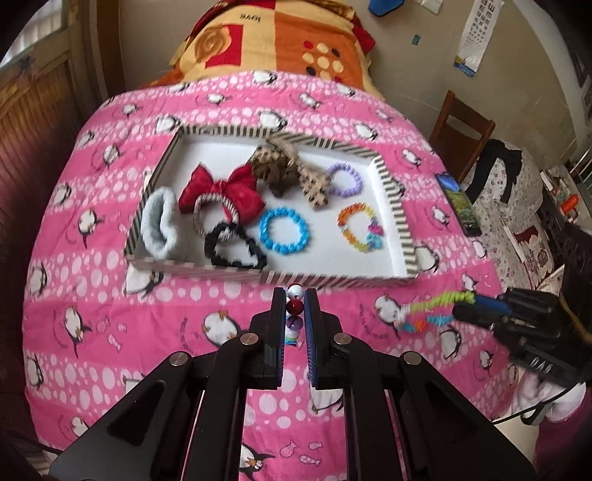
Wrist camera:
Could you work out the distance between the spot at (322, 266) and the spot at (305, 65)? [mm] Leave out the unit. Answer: 492
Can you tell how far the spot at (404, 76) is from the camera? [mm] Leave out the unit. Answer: 654
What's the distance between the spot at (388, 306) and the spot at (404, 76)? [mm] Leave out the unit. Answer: 905
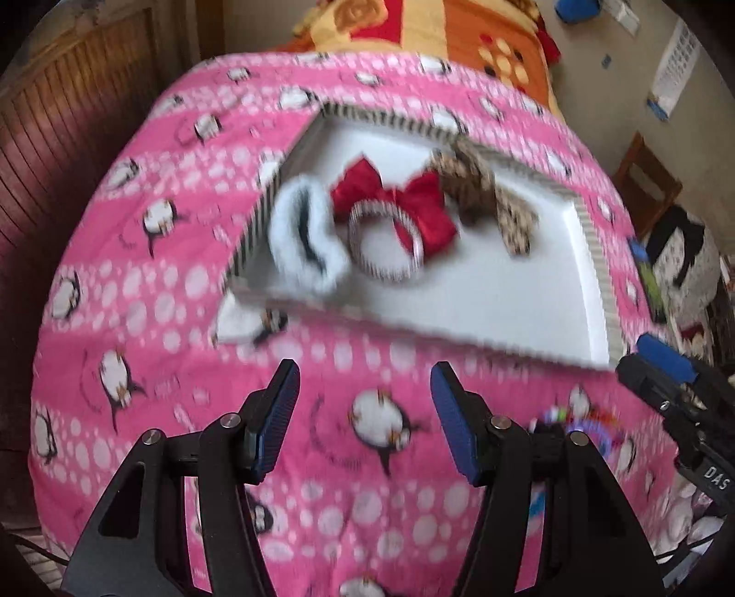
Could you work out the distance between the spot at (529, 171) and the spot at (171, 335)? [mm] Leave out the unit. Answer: 382
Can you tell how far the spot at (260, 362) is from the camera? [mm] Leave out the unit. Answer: 166
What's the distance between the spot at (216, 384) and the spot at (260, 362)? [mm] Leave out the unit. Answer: 33
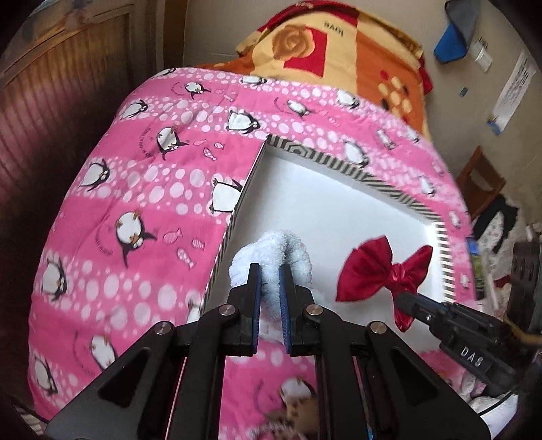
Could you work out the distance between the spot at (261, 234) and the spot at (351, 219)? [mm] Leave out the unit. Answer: 126
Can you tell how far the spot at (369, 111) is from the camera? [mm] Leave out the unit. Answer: 356
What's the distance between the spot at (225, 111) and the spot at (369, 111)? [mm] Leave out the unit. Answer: 292
